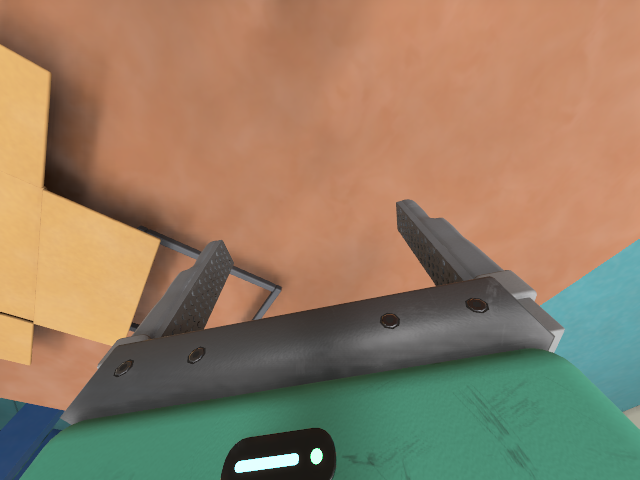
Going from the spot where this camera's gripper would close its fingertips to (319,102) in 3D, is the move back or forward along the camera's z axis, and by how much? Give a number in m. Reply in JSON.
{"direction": "forward", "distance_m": 0.039}

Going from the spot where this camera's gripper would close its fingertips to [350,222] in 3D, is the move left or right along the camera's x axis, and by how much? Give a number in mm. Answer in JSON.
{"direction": "right", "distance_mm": 38}

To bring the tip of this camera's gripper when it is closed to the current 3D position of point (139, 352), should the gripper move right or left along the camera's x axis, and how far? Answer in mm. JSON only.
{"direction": "left", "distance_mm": 45}

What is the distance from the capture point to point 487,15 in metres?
0.17

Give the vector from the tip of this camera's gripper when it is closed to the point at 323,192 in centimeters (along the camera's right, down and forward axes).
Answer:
(1.0, -4.3, 7.8)

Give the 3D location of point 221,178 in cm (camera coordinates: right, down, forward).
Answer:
(-9.2, -5.7, 22.0)

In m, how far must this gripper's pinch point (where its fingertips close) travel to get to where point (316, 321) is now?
0.09

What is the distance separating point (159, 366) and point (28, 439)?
2.41 metres

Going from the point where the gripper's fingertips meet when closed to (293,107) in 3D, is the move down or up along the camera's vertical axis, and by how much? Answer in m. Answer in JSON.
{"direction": "up", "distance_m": 0.105}

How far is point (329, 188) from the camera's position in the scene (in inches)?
9.00

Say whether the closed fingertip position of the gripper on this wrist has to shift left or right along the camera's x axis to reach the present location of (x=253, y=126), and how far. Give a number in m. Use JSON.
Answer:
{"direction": "left", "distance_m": 0.050}

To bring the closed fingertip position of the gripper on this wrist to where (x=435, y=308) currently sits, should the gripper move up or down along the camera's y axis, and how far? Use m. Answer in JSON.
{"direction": "down", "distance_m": 0.021}

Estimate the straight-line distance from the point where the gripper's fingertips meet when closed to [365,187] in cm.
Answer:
10.4

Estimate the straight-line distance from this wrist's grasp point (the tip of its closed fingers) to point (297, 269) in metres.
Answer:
0.13

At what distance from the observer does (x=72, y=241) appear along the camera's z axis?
0.21 metres

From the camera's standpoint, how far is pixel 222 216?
239mm

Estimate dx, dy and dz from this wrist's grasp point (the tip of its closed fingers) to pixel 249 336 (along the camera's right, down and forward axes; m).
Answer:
(-0.012, 0.029, -0.090)

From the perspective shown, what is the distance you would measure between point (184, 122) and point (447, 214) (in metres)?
0.26

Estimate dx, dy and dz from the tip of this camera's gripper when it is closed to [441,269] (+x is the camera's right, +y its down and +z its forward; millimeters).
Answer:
(55, 16, -58)

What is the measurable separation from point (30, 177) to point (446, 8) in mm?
332
